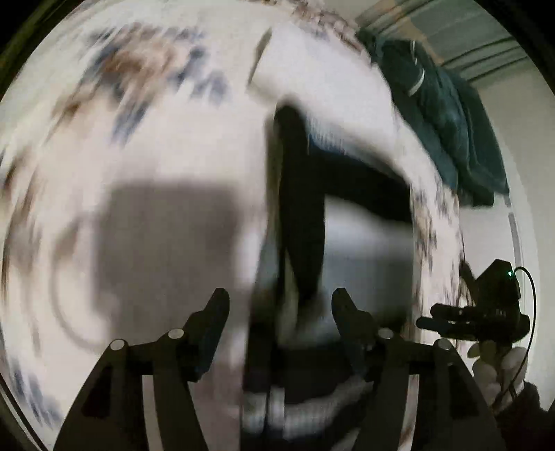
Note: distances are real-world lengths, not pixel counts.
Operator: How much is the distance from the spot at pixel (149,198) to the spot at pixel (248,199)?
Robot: 7.9 cm
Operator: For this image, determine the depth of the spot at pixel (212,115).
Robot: 16.5 cm
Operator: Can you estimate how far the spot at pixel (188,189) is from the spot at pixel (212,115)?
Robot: 7.8 cm
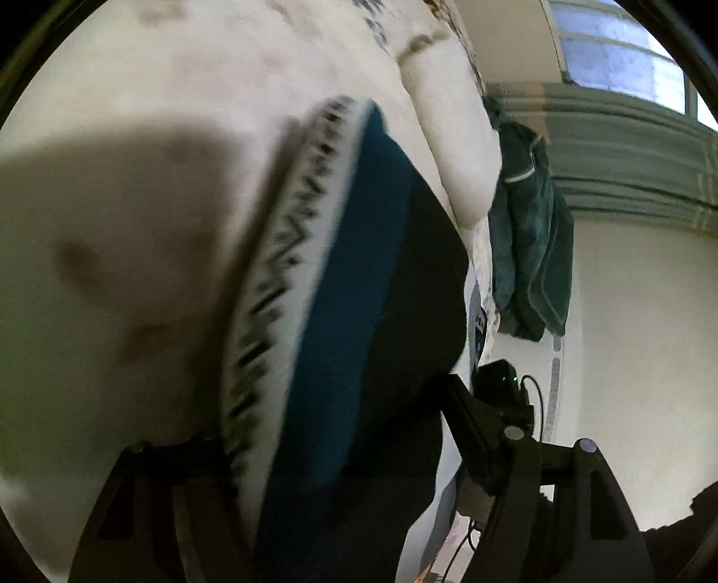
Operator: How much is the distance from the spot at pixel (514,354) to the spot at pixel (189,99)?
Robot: 123.0 cm
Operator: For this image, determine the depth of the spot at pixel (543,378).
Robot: 94.5 cm
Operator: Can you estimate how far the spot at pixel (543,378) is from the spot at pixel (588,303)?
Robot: 47.9 cm
